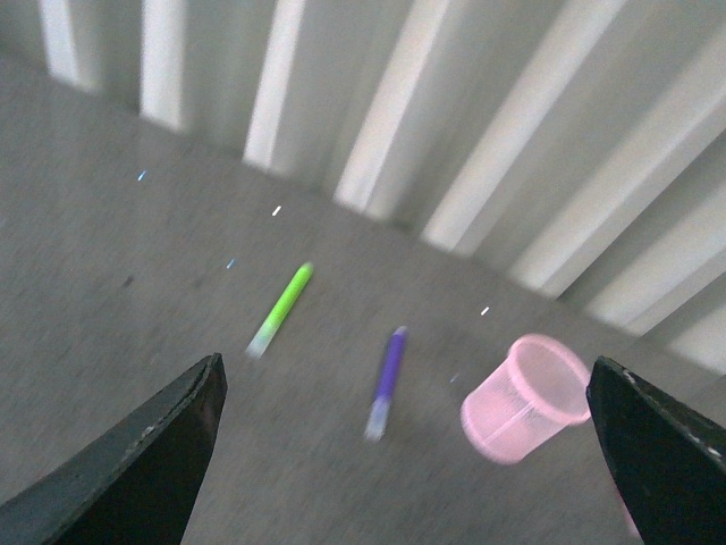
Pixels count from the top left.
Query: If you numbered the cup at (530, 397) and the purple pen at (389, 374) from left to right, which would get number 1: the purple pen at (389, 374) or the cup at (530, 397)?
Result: The purple pen.
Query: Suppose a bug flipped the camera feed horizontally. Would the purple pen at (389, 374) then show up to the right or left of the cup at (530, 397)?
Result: Right.
